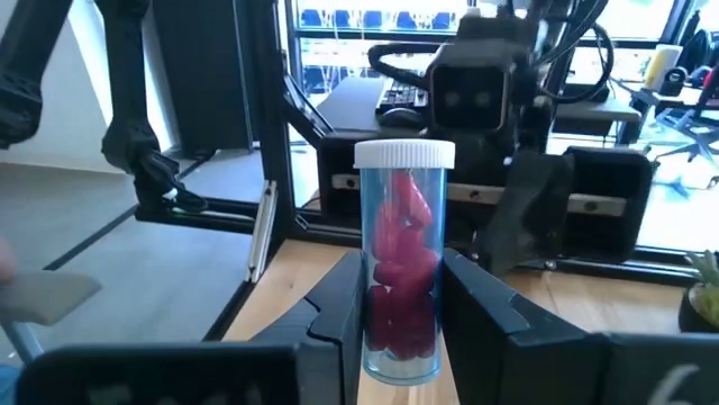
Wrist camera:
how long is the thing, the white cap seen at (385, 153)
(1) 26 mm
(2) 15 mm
(1)
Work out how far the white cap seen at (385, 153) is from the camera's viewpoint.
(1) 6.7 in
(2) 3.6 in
(2)
